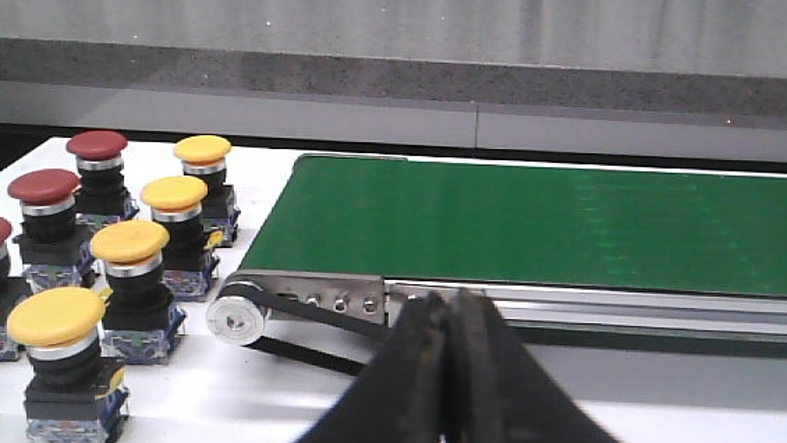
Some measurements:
Prompt: Would at least one of these be false in the camera view: 'the yellow button near (126,243) is left of the gripper', 'the gripper is right of the yellow button near (126,243)'? Return JSON.
Response: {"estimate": "no"}

Prompt: Which border of the image, right or left, is farther from the red button near (45,187)? Return JSON.
Response: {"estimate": "right"}

Prompt: Relative to the yellow button near (126,243), is a rightward gripper move in the camera view a move away from or toward it? Return JSON.
Response: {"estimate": "away from"}

